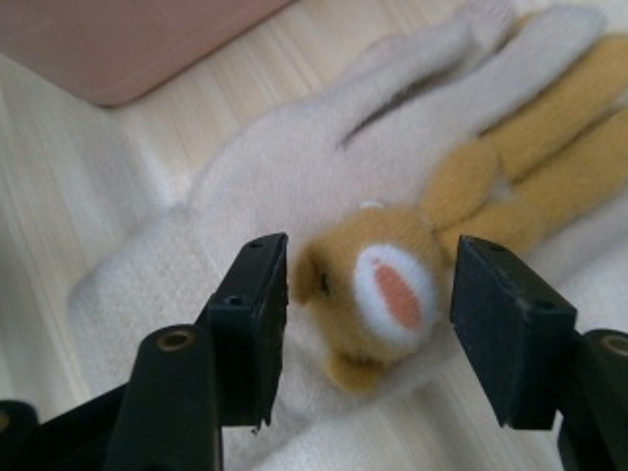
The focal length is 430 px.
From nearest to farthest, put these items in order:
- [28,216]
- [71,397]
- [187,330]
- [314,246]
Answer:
[187,330] < [314,246] < [71,397] < [28,216]

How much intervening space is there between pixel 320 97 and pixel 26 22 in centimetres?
9.1

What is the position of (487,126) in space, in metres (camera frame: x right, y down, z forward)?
(0.053, -0.033, 0.129)

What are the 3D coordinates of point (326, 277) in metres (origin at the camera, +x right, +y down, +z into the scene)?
(0.003, 0.010, 0.105)

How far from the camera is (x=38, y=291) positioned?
17.9 centimetres

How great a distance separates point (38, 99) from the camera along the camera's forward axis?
200 mm

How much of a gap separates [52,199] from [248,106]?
0.09 meters

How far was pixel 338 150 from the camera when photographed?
5.07 inches

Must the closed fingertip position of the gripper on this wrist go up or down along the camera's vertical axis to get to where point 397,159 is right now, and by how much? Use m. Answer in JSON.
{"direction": "up", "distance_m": 0.029}

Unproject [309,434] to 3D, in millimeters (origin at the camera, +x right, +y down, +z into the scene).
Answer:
(-2, 69, 146)

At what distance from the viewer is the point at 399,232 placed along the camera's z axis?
111 mm

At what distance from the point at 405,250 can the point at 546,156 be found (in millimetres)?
60

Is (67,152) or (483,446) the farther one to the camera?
(67,152)

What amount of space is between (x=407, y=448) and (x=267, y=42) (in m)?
0.17

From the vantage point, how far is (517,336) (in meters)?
0.07

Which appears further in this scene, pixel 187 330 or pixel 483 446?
pixel 483 446

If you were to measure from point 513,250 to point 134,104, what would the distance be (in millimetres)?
164

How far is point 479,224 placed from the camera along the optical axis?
0.11m

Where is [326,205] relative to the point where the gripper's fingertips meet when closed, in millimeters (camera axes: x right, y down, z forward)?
(-9, -16, 14)

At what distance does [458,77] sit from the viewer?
143 millimetres

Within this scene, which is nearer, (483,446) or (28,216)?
(483,446)

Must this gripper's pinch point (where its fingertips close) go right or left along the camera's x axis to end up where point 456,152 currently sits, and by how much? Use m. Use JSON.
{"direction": "right", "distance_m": 0.029}

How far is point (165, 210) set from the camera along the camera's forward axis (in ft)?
0.57

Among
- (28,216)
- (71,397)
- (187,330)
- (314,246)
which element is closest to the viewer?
(187,330)

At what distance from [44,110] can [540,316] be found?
218 millimetres

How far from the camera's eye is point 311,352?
0.369 ft

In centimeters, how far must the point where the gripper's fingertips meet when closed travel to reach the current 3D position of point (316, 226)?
2.1
